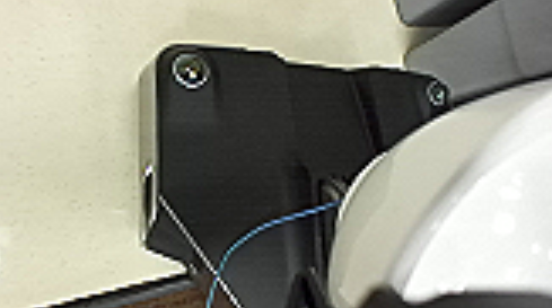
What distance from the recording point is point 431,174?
172 mm

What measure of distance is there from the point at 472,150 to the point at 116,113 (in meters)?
0.665

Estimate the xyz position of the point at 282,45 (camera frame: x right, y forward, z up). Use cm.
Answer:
(1.8, 80.7, 28.6)

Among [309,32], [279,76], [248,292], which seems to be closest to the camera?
[248,292]

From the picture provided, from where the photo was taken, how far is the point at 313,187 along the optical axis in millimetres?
449

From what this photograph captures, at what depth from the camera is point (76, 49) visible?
67.5 cm

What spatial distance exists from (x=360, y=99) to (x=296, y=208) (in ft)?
1.002

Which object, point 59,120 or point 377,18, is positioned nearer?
point 59,120

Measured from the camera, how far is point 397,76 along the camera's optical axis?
66.9cm

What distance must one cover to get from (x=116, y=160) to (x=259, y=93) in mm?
343

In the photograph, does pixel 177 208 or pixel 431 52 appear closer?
pixel 177 208

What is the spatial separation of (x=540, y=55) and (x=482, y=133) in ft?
2.594

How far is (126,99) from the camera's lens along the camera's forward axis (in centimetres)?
65.7

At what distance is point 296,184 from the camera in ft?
1.559

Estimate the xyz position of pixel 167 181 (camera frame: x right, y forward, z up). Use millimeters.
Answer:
(-153, 436, -38)

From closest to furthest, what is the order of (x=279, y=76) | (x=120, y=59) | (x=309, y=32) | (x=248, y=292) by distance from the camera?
(x=248, y=292)
(x=279, y=76)
(x=120, y=59)
(x=309, y=32)

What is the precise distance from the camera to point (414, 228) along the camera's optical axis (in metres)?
0.161

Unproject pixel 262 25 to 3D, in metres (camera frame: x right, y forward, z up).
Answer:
(-0.036, 0.813, 0.342)

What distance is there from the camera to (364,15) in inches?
37.58

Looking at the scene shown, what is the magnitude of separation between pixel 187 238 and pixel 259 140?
0.181 metres

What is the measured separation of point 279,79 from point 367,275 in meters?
0.417

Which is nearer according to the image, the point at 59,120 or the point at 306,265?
the point at 306,265

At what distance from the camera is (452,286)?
0.571ft
